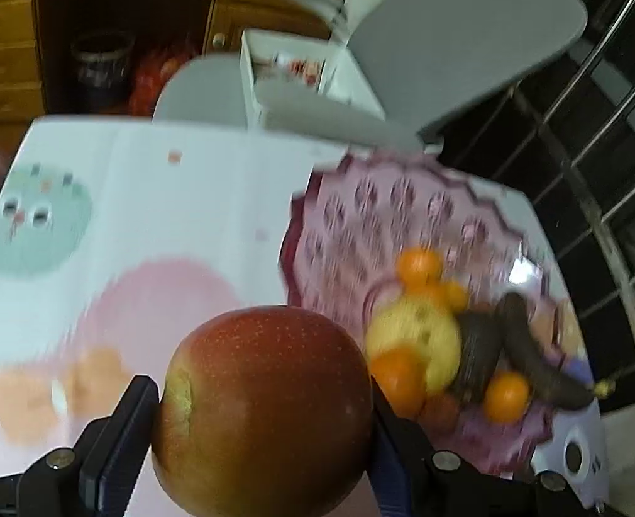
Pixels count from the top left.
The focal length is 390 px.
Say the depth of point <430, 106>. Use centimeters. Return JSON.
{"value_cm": 56.0}
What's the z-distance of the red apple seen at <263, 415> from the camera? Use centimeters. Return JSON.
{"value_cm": 8.1}
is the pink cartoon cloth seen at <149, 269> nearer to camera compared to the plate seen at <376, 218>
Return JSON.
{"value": true}
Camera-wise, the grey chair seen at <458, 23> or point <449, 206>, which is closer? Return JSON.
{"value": "point <449, 206>"}
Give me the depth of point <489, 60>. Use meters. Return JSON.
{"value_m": 0.481}
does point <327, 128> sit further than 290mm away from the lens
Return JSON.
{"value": true}
